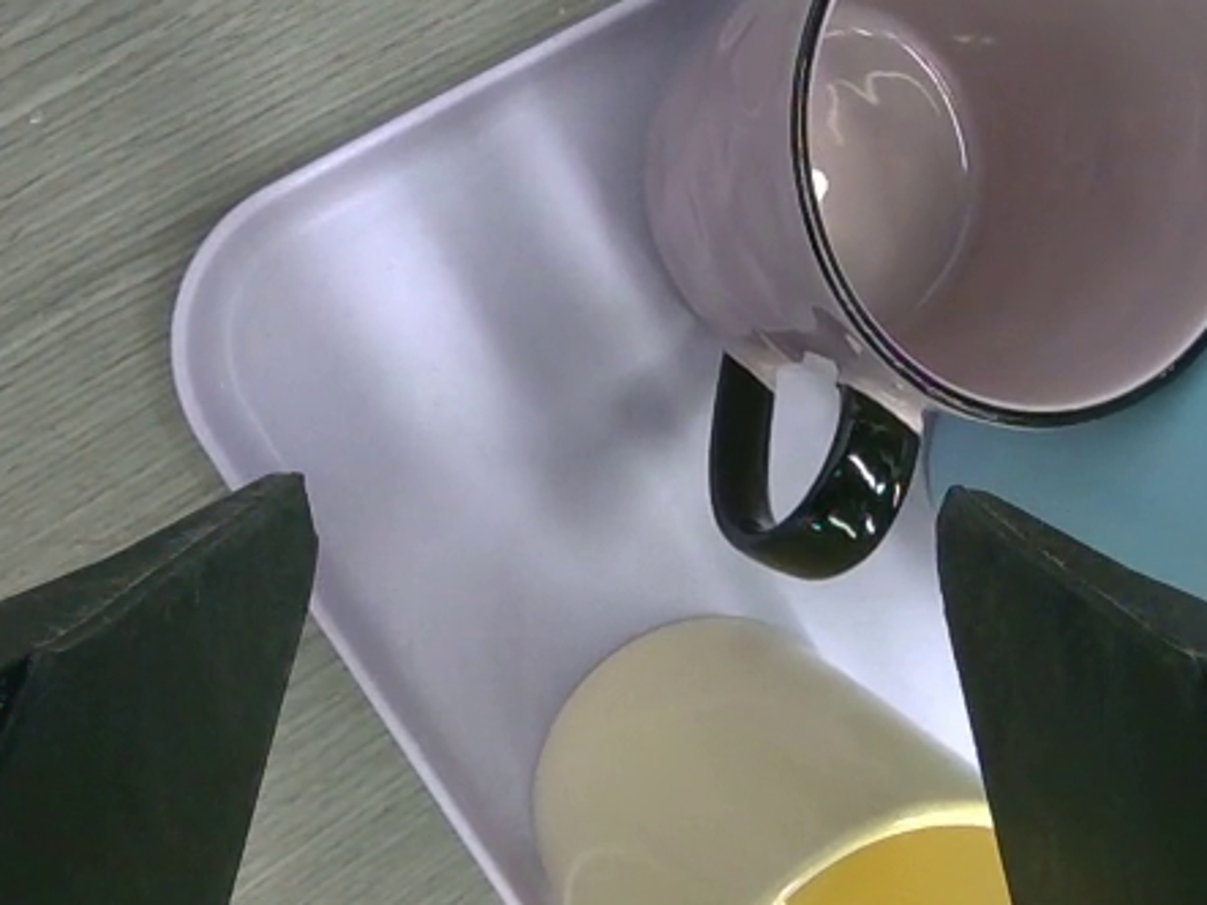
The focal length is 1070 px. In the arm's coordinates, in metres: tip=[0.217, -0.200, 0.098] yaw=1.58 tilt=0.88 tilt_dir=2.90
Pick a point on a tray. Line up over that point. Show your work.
Tray: at (440, 328)
Spot straight below the gripper: (514, 445)
Gap right in the picture ≈ -0.017 m
Gap up in the picture ≈ 0.024 m
Picture right, in the arm's axes = (cos(yaw), sin(yaw)) = (cos(1.58), sin(1.58)) = (-0.009, 1.000)
Picture up, in the arm's axes = (-sin(yaw), cos(yaw)) = (-1.000, -0.009)
Move = gap right * picture right + gap up * picture up = -0.017 * (-0.009, 1.000) + 0.024 * (-1.000, -0.009) = (-0.024, -0.017) m
Goal = tip + move = (0.217, -0.200) + (-0.024, -0.017) = (0.193, -0.217) m
Length of the move = sqrt((-0.024)^2 + (-0.017)^2) = 0.029 m
Already lined up (within 0.02 m)? 0.029 >= 0.02, so no
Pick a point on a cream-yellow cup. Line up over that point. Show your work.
Cream-yellow cup: at (775, 860)
Spot straight below the gripper: (514, 445)
Gap right in the picture ≈ 0.022 m
Gap up in the picture ≈ -0.051 m
Picture right, in the arm's axes = (cos(yaw), sin(yaw)) = (cos(1.58), sin(1.58)) = (-0.009, 1.000)
Picture up, in the arm's axes = (-sin(yaw), cos(yaw)) = (-1.000, -0.009)
Move = gap right * picture right + gap up * picture up = 0.022 * (-0.009, 1.000) + (-0.051) * (-1.000, -0.009) = (0.051, 0.022) m
Goal = tip + move = (0.217, -0.200) + (0.051, 0.022) = (0.268, -0.178) m
Length of the move = sqrt(0.051^2 + 0.022^2) = 0.056 m
Already lined up (within 0.02 m)? 0.056 >= 0.02, so no
